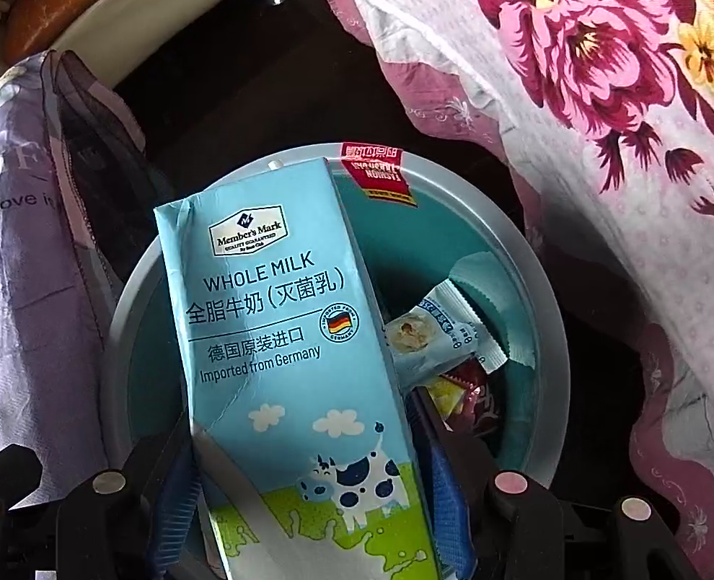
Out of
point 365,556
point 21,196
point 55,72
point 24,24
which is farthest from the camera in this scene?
point 24,24

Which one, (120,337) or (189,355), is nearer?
(189,355)

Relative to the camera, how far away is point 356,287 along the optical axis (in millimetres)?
99

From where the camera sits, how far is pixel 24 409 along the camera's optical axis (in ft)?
0.544

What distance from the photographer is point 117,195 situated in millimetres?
567

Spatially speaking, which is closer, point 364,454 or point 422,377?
point 364,454

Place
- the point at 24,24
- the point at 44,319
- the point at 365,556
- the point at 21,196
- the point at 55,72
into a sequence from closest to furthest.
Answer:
the point at 365,556 < the point at 44,319 < the point at 21,196 < the point at 55,72 < the point at 24,24

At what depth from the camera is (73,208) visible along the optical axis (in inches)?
10.95

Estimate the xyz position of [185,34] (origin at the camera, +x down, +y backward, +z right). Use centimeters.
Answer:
(-69.7, -99.0, -44.7)

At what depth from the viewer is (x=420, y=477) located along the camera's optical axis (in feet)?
0.291

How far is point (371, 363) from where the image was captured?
9.4 cm

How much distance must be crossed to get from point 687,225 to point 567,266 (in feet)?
0.624

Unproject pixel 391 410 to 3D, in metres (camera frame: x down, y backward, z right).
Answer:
(0.026, -0.092, 0.008)

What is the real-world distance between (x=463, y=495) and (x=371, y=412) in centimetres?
2.7

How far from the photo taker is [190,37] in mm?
989

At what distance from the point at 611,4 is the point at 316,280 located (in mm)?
158

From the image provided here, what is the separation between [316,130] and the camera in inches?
32.50

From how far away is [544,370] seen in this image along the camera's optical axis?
0.153 meters

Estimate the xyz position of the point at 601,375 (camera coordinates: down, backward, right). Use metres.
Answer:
(0.089, -0.412, 0.260)

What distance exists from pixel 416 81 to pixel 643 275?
1.018 feet

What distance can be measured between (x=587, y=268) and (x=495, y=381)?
12.1cm

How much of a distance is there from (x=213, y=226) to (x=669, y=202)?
0.188m

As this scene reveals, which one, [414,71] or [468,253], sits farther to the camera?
[414,71]
